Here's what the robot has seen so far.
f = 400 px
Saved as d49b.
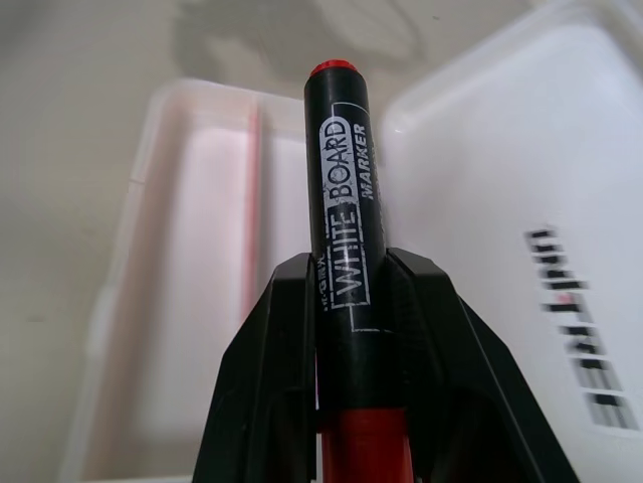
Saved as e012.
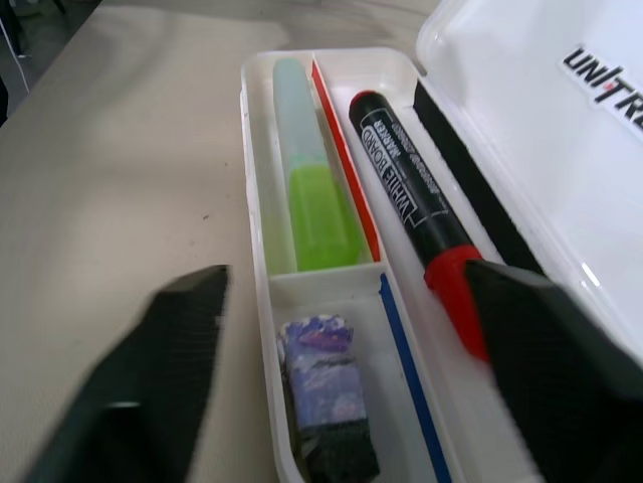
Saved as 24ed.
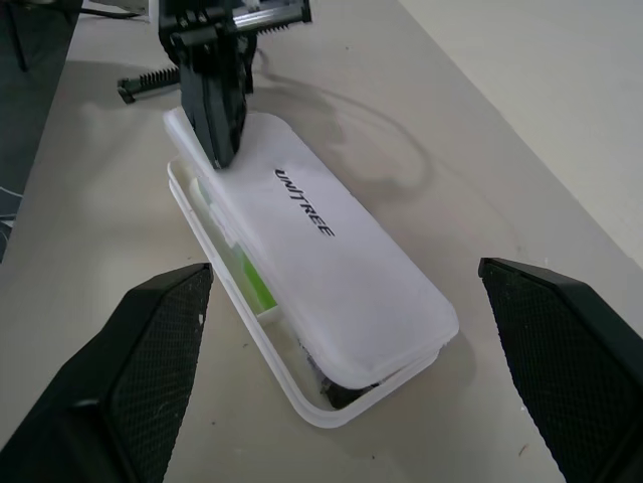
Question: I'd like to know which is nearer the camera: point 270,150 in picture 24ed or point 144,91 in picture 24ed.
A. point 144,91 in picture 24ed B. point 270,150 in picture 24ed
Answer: B

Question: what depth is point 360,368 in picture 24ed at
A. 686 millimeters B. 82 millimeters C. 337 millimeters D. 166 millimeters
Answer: D

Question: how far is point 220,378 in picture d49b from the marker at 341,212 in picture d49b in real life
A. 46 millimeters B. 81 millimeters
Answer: A

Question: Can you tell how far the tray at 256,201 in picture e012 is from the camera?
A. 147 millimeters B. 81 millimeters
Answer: A

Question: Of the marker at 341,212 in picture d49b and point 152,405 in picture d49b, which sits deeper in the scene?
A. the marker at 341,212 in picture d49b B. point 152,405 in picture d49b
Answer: B

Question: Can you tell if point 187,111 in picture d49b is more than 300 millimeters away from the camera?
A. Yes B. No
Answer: B

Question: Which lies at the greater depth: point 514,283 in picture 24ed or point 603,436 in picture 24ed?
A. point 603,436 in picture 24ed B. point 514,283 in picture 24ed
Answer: B

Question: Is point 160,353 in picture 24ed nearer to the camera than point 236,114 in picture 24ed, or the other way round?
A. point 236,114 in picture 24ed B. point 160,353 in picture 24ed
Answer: B

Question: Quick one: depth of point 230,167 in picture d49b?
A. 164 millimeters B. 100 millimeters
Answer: A

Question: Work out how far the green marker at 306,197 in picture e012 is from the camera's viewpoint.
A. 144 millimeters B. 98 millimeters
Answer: A

